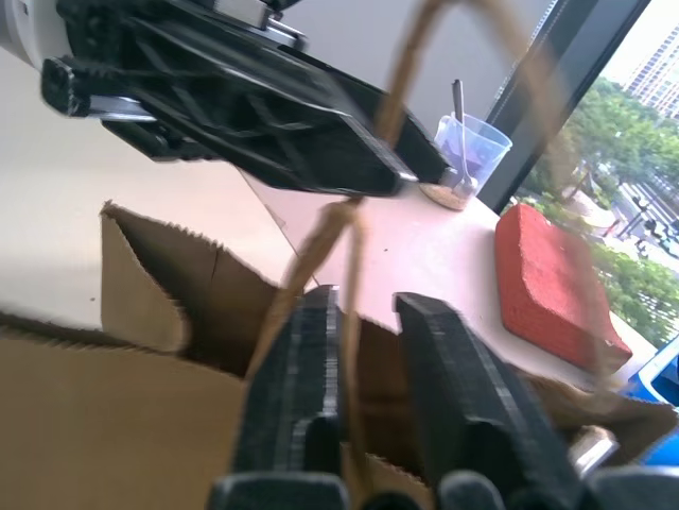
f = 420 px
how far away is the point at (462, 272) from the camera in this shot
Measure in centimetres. 45 cm
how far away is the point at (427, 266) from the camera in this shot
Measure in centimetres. 43 cm
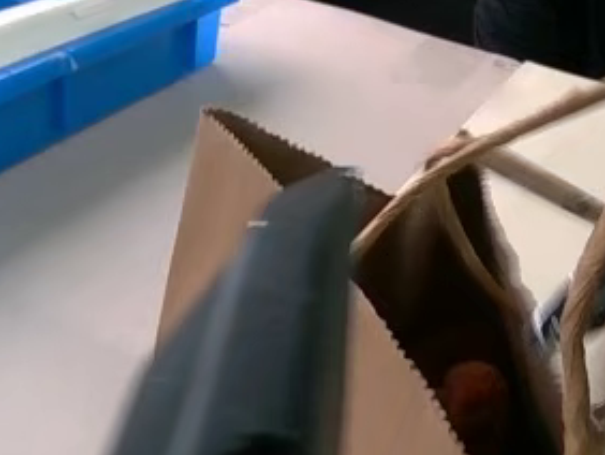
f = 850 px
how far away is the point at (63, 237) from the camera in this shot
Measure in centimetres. 41 cm
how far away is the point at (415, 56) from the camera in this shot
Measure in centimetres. 74 cm
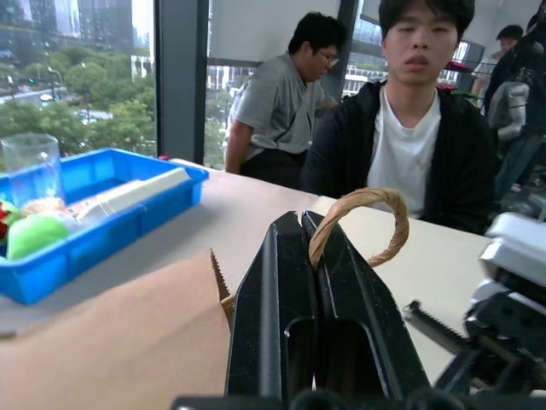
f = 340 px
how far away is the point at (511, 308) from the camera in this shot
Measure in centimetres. 18 cm
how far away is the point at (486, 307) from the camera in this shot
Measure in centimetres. 18 cm
